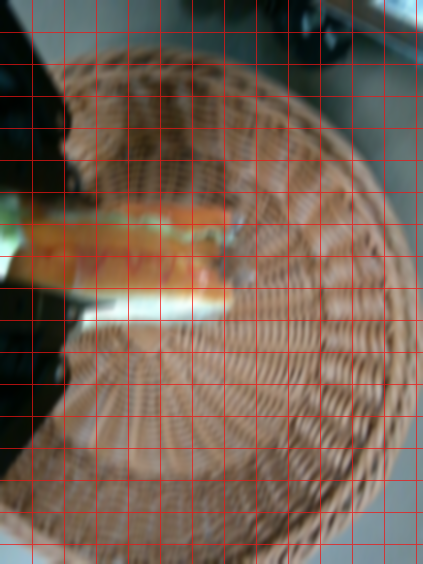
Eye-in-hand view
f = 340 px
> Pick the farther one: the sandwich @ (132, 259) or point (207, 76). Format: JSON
{"result": "point (207, 76)"}
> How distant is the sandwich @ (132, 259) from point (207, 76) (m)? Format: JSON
{"result_m": 0.097}
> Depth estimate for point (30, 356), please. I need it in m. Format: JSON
{"result_m": 0.104}
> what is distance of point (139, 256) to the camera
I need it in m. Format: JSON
{"result_m": 0.132}
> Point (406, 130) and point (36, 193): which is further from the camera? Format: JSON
{"result": "point (406, 130)"}
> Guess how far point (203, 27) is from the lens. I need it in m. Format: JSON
{"result_m": 0.208}
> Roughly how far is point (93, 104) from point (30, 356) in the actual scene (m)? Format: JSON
{"result_m": 0.144}
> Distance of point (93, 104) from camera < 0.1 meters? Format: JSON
{"result": false}
